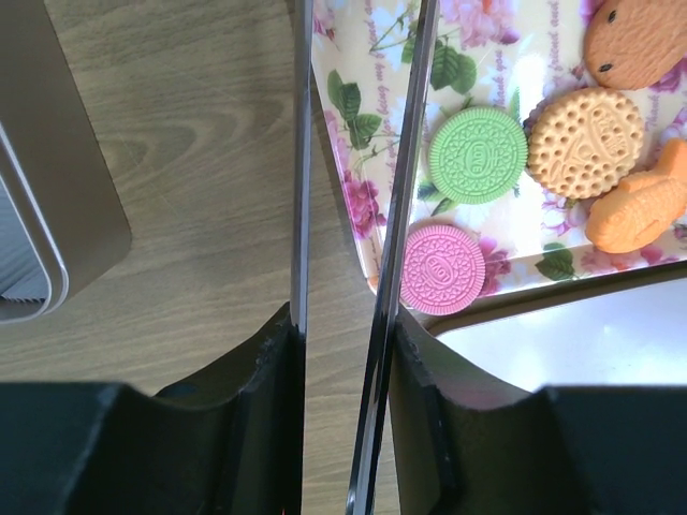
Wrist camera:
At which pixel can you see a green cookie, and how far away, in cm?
(478, 156), 19.0 cm
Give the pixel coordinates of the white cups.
Not visible
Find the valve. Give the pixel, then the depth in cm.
Valve not found
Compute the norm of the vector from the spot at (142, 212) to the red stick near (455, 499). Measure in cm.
No red stick in view
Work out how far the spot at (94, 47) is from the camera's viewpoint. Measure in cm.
18.7 cm
